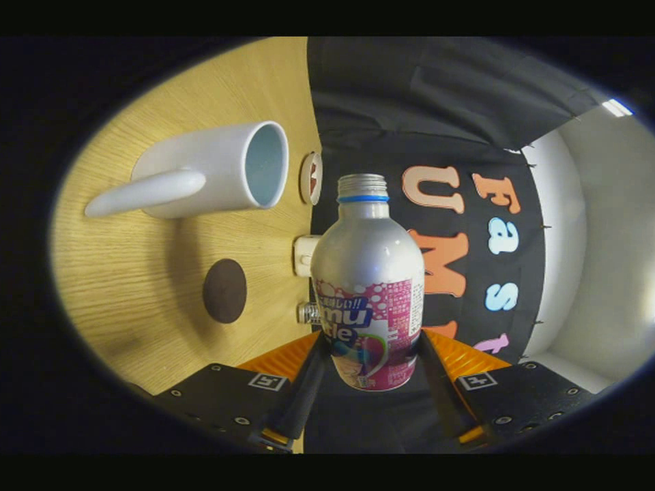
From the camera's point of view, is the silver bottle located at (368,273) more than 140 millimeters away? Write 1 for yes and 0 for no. 0
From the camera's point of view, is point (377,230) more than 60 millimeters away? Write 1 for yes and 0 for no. 1
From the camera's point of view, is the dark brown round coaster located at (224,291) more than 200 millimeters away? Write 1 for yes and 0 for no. 1
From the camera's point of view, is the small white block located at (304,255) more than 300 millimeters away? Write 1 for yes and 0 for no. 1
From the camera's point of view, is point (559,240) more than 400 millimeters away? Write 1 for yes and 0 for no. 1
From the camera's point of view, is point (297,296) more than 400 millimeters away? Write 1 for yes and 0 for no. 1
